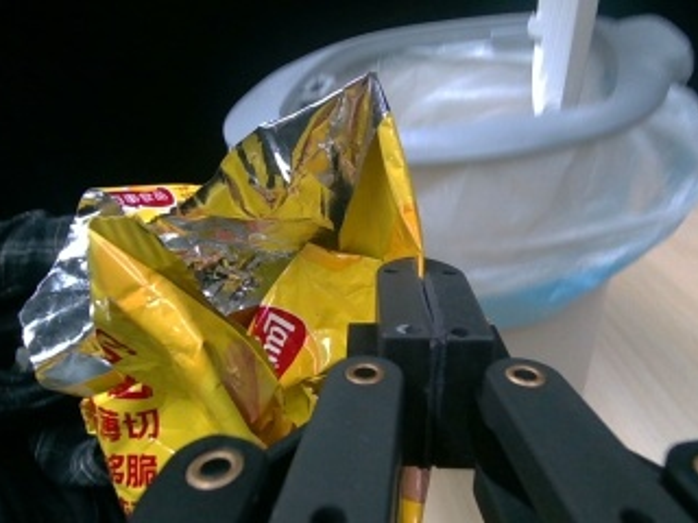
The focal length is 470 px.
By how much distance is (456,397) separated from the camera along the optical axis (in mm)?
81

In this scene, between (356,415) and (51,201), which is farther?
(51,201)

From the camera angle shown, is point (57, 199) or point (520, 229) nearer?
point (520, 229)

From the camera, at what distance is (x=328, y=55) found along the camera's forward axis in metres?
0.299

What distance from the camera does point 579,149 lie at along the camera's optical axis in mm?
170

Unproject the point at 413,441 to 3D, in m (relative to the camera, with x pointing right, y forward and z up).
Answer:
(0.011, 0.083, -0.032)

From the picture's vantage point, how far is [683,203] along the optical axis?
18.4 centimetres

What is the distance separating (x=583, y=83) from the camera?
20.5cm

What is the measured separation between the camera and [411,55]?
0.317m

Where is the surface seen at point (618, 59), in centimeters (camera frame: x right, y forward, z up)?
(11.4, 19.5, 8.5)

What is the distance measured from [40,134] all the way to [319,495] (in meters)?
1.431

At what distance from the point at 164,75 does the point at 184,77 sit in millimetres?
46

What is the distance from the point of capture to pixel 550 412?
0.207 feet

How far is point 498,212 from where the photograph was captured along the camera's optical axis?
182 millimetres

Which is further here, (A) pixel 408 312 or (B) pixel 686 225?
(B) pixel 686 225

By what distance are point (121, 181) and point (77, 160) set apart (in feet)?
0.376

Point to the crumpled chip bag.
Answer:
(223, 317)

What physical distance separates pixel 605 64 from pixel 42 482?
546 mm
